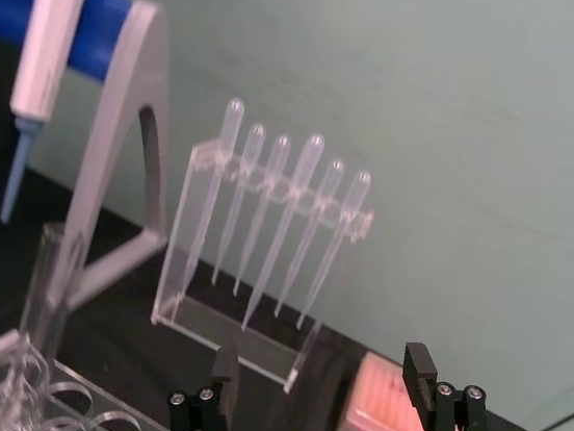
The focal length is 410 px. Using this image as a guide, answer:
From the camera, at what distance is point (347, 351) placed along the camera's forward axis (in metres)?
0.450

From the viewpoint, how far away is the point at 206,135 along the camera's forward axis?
0.829m

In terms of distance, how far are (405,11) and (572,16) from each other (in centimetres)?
22.3

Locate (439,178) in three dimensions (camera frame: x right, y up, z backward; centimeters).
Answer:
(25.5, 6.2, -68.5)

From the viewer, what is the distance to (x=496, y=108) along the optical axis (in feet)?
2.032

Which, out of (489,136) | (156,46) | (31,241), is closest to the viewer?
(156,46)

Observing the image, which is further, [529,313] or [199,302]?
[529,313]

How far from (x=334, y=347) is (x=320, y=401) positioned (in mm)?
74

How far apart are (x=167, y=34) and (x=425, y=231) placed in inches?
21.26

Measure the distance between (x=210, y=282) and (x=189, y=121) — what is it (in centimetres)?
45.7

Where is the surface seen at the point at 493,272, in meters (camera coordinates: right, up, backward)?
(0.360, -0.099, -0.705)

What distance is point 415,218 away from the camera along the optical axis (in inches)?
28.47

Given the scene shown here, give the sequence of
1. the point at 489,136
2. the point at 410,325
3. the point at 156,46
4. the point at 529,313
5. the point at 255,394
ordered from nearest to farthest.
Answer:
1. the point at 156,46
2. the point at 255,394
3. the point at 489,136
4. the point at 529,313
5. the point at 410,325

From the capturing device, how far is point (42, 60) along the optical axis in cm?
32.5

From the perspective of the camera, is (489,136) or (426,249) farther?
(426,249)

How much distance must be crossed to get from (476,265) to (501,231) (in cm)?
7.3

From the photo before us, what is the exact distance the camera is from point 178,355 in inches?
15.05

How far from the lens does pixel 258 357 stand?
40.9cm

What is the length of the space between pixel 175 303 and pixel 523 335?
2.073 feet

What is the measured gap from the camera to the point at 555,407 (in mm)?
741

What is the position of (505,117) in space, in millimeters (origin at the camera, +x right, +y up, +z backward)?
(332, 149, -619)

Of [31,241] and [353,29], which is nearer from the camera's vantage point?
[31,241]

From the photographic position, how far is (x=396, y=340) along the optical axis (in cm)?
82.3
